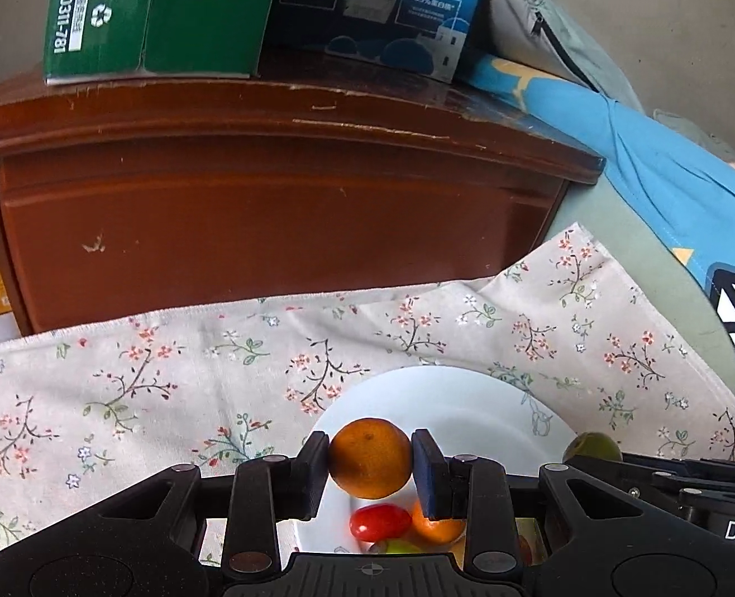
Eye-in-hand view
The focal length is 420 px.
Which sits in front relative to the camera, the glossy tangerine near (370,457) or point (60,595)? The nearer one is point (60,595).
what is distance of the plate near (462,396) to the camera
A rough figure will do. 27 cm, roughly.
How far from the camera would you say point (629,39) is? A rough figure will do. Maybe 69 cm.
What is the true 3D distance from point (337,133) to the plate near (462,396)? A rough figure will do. They're about 19 cm apart.
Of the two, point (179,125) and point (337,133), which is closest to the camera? Point (179,125) is in front.
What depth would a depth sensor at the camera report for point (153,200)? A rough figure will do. Maybe 21 cm.
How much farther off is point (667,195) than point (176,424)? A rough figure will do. It's 6 cm farther away.
